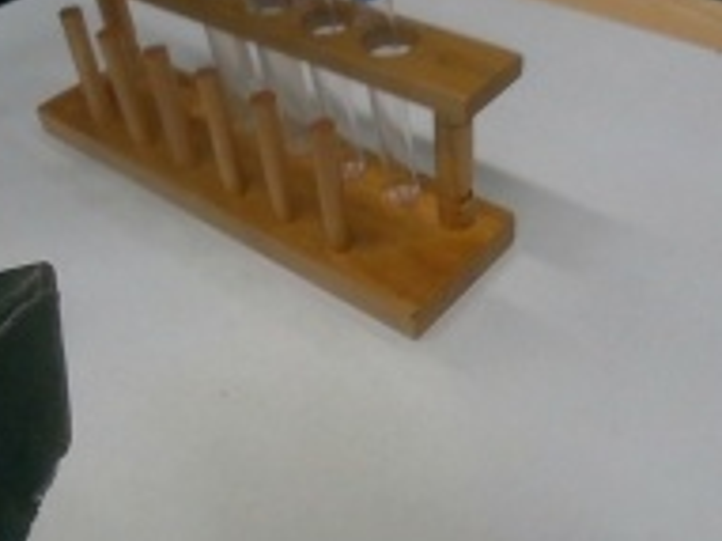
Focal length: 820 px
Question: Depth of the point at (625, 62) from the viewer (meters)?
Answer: I'd say 0.428 meters.

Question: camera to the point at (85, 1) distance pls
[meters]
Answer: 0.531 meters, roughly.

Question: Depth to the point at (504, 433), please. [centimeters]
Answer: 26.9 centimeters from the camera.

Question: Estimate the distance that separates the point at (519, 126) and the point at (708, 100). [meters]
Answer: roughly 0.095 meters

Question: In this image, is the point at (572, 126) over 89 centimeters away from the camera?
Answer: No.

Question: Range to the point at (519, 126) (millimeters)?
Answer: Estimated at 394 millimeters.

